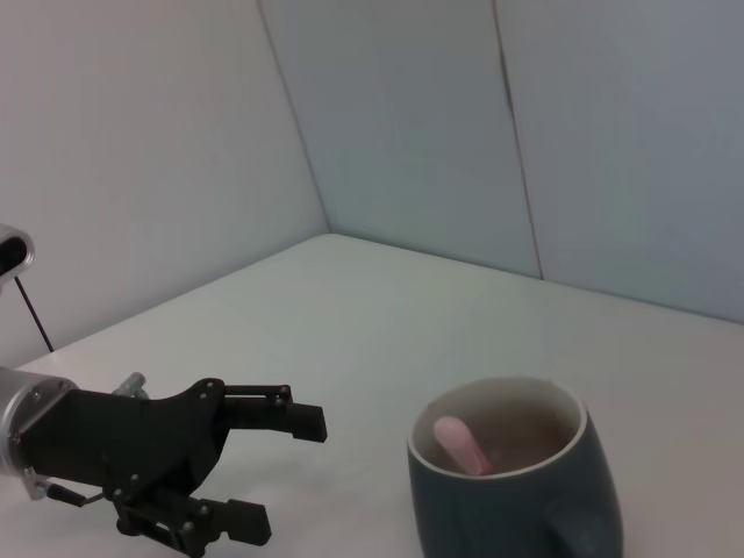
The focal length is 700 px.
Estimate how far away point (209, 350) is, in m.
0.680
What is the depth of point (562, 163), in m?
0.564
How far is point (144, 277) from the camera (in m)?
0.829
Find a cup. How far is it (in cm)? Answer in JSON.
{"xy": [516, 483], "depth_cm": 27.6}
